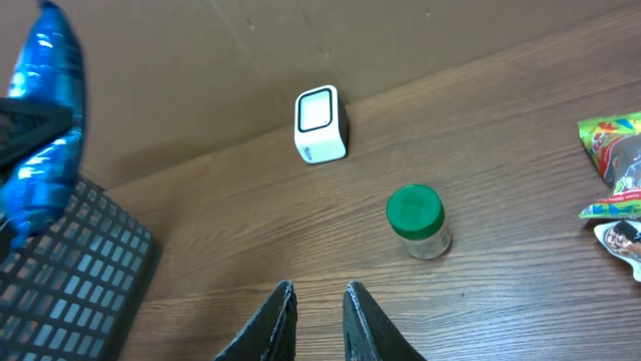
Measure the gap from the fingertips to the packet at x=617, y=234. Use cm. Digits only. Answer: 38.7
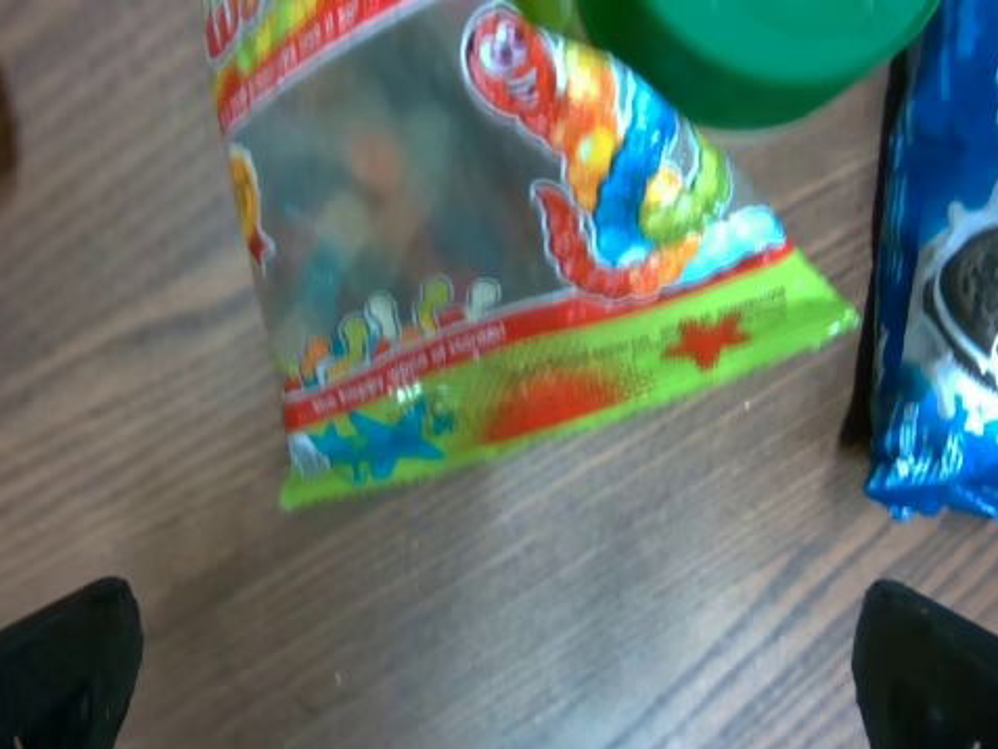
Measure the gap from the fingertips to the packet at x=530, y=268. Use cm. Digits only. Answer: 8.1
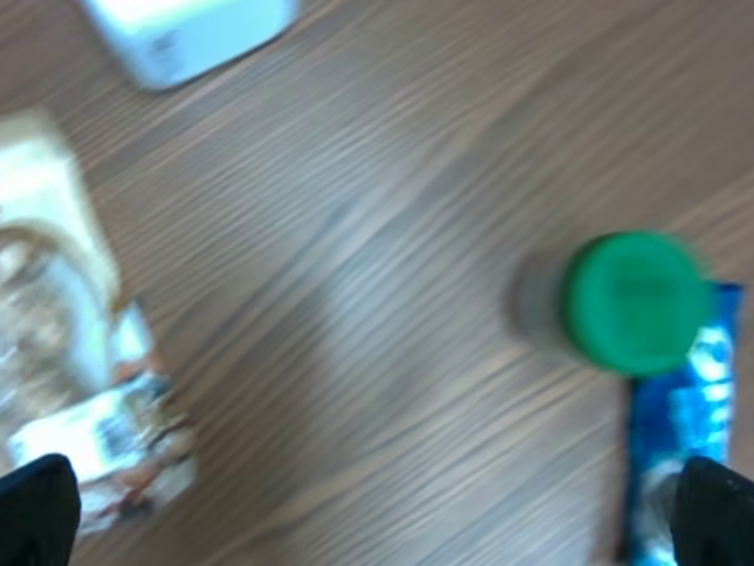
Measure the gap from the fingertips to the packet at x=683, y=400. Use cm. Digits only. Answer: 27.0
